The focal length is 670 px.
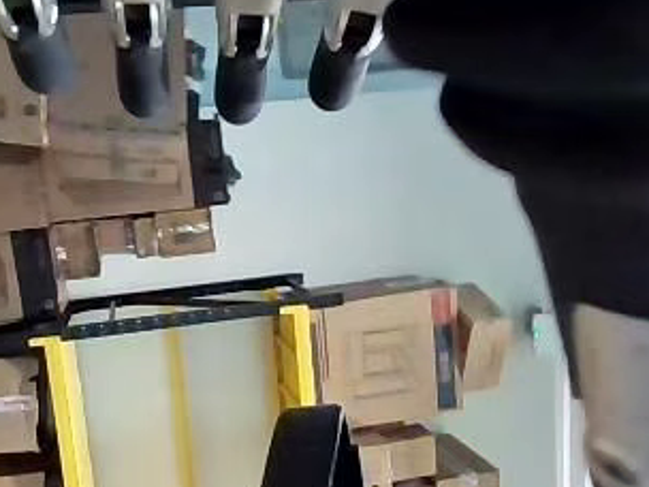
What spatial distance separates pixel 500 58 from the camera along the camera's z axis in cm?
9.6

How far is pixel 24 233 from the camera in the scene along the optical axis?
1604mm

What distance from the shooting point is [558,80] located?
94 millimetres

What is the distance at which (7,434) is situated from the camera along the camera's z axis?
155.7cm

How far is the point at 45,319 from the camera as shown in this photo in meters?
1.654

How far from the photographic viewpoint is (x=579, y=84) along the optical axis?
94mm

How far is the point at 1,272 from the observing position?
1.577 m

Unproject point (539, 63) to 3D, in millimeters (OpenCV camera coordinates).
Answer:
(27, -23, 94)

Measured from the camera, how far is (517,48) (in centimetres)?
9.4

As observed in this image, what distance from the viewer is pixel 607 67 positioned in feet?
0.296
